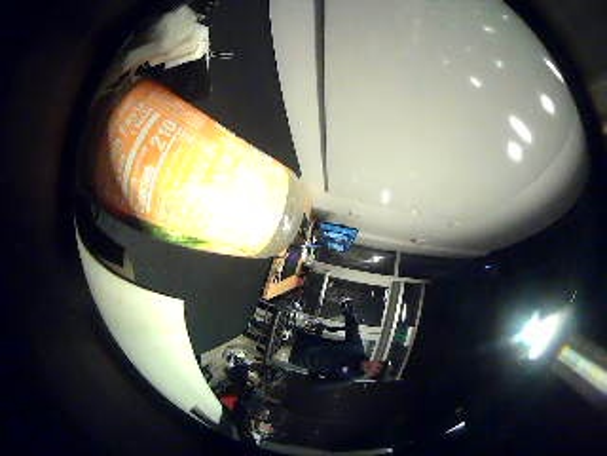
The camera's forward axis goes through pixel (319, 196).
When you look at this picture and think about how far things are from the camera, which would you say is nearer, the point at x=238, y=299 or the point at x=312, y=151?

point at x=238, y=299

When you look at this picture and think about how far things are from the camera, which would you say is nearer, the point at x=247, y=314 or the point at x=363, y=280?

point at x=247, y=314

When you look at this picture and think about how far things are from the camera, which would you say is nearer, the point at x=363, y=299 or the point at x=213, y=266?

point at x=213, y=266

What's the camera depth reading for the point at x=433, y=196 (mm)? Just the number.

794

